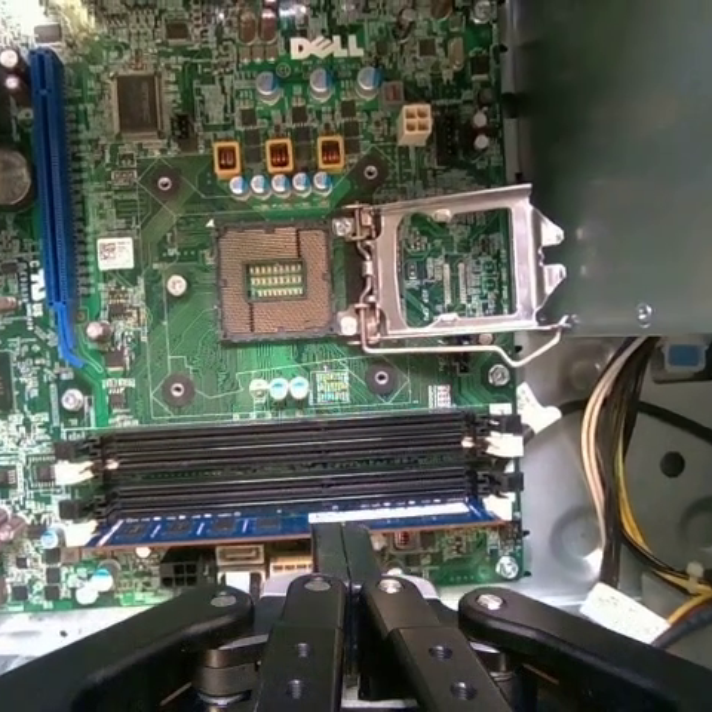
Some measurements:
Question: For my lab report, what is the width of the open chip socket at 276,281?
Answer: roughly 0.040 meters

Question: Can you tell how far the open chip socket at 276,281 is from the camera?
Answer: Approximately 0.214 meters.

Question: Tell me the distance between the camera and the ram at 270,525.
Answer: Somewhere near 0.196 meters.

